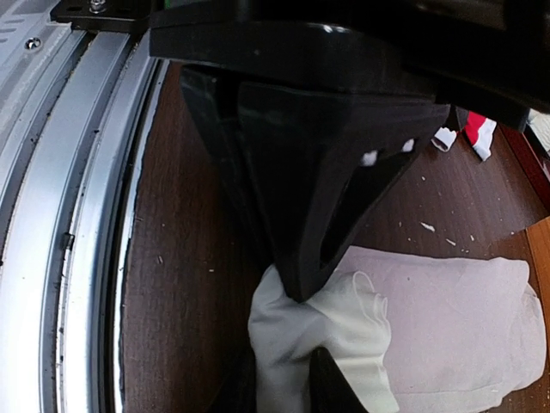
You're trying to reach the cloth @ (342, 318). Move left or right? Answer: right
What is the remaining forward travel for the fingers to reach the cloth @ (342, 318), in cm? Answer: about 1.3 centimeters
